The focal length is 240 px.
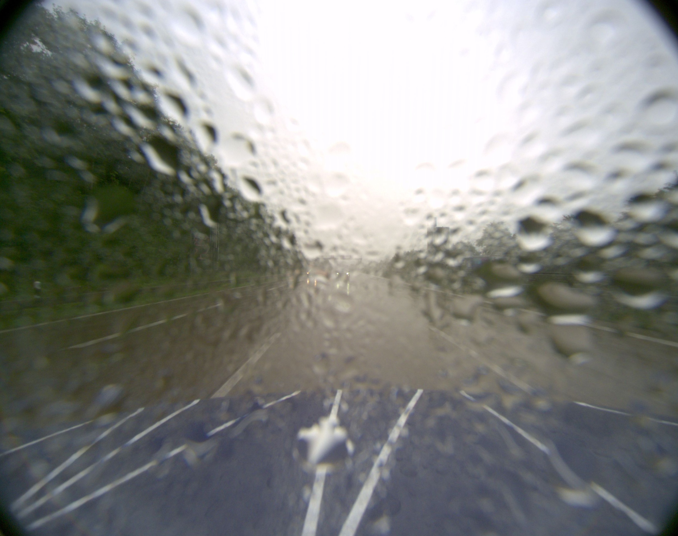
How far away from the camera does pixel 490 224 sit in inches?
2092

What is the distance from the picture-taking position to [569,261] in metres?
33.0

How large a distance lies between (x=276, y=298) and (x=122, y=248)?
11.8 metres

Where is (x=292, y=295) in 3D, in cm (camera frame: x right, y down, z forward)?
(-308, 156, 1517)

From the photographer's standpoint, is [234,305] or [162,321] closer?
[162,321]

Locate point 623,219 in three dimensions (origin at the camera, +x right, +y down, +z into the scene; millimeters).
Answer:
(30768, -5587, 25866)

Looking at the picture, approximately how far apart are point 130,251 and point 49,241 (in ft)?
13.9

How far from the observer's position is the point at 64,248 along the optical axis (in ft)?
44.0

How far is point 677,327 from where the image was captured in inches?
203

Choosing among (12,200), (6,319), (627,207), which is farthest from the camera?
(627,207)

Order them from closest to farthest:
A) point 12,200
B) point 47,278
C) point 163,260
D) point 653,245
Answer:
point 12,200
point 47,278
point 163,260
point 653,245

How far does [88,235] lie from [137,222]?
7785mm

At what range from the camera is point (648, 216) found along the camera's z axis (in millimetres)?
23521

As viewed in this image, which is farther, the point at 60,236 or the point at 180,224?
the point at 180,224

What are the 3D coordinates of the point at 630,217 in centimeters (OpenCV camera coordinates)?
(3120, -573, 2560)

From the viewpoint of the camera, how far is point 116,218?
798 inches

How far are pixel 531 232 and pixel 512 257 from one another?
16442 millimetres

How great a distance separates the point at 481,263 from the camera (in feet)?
113

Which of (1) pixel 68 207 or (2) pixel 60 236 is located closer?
(2) pixel 60 236

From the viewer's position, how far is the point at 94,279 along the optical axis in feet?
47.5

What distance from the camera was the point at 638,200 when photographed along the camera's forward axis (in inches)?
1011

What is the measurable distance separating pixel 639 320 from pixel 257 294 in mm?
16865

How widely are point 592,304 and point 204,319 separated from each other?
12.3m
